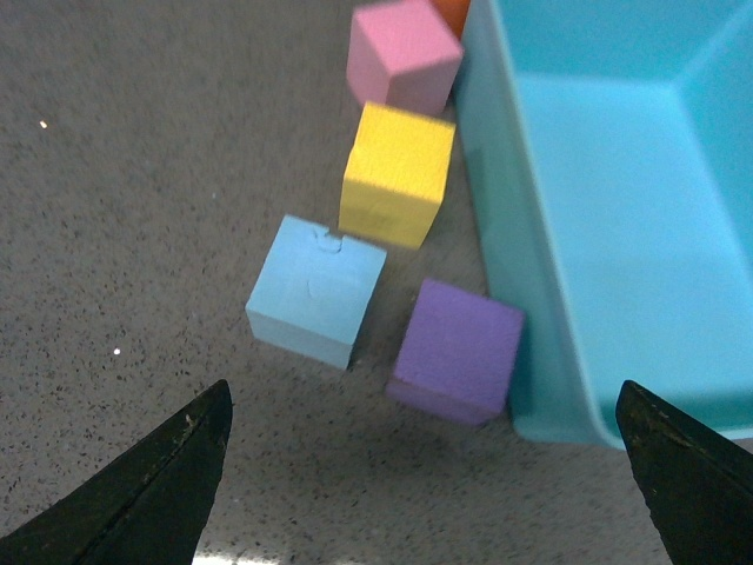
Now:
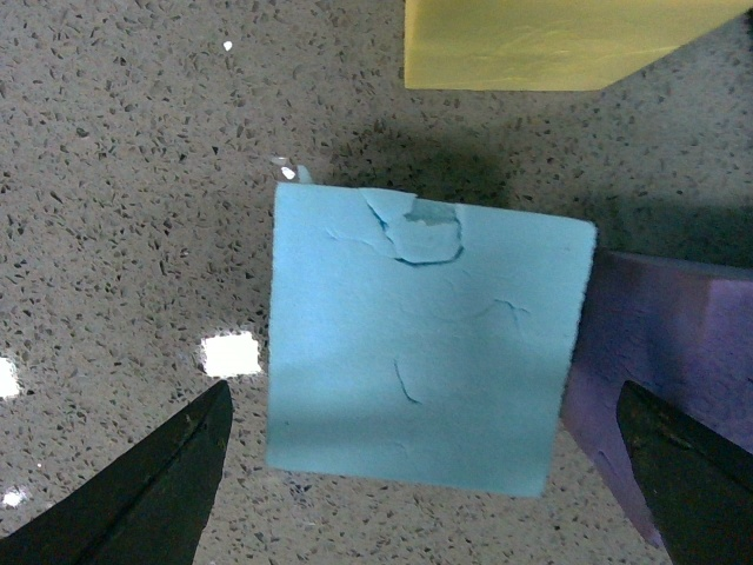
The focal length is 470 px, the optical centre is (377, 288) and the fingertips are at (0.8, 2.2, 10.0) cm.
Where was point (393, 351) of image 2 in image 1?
[308, 277]
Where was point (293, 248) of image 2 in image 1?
[283, 235]
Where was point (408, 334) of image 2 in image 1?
[315, 272]
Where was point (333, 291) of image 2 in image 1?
[292, 252]
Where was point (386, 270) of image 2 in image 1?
[313, 250]
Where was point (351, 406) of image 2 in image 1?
[287, 292]
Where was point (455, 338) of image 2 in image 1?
[332, 277]
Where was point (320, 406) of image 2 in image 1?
[276, 290]
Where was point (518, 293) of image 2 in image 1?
[357, 267]
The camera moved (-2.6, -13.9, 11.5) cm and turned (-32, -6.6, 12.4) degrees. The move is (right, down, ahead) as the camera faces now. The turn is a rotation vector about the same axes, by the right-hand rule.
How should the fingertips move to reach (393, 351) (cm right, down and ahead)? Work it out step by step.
Match in image 1: (308, 277)
Lens distortion: small
Corrected for the turn = (308, 277) rotated by (32, 6.6, -12.4) degrees = (323, -4)
Parallax in y = -4 − 351 = -355 px
Pixels from centre = -4 − 288 = -292 px
Depth = (focal length × move down − pixels from centre × move ahead) ÷ parallax = (470 × (-13.9) − (-292) × 11.5) ÷ (-355) = (-6533 − (-3358)) ÷ (-355) = -3175 ÷ (-355) = 8.9 cm
Right of the camera = (x − centre x) × depth ÷ focal length = (393 − 377) × 8.9 ÷ 470 = 0.3 cm
Down from the camera = (y − centre y) × depth ÷ focal length = (351 − 288) × 8.9 ÷ 470 = 1.2 cm
Offset = (right, down, depth) − fingertips = (0.3, 1.2, 8.9) − (0.8, 2.2, 10.0) = (-0.5, -1.0, -1.1) cm
Between the fingers? maybe
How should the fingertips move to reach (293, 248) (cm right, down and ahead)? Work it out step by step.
Match in image 1: (283, 235)
Lens distortion: small
Corrected for the turn = (283, 235) rotated by (32, 6.6, -12.4) degrees = (279, -54)
Parallax in y = -54 − 248 = -302 px
Pixels from centre = -54 − 288 = -342 px
Depth = (focal length × move down − pixels from centre × move ahead) ÷ parallax = (470 × (-13.9) − (-342) × 11.5) ÷ (-302) = (-6533 − (-3933)) ÷ (-302) = -2600 ÷ (-302) = 8.6 cm
Right of the camera = (x − centre x) × depth ÷ focal length = (293 − 377) × 8.6 ÷ 470 = -1.5 cm
Down from the camera = (y − centre y) × depth ÷ focal length = (248 − 288) × 8.6 ÷ 470 = -0.7 cm
Offset = (right, down, depth) − fingertips = (-1.5, -0.7, 8.6) − (0.8, 2.2, 10.0) = (-2.3, -2.9, -1.4) cm
Between the fingers? no
